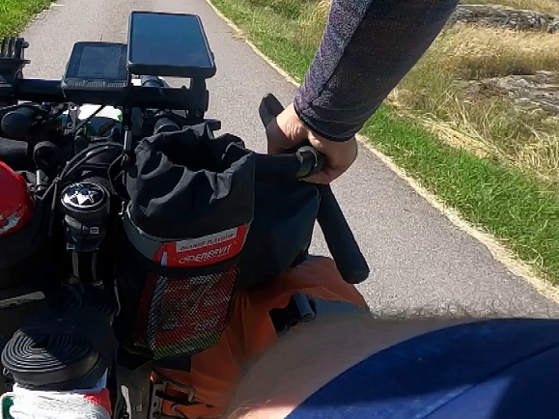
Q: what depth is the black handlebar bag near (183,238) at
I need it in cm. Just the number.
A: 55.5
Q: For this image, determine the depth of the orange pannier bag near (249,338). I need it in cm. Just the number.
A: 69.6
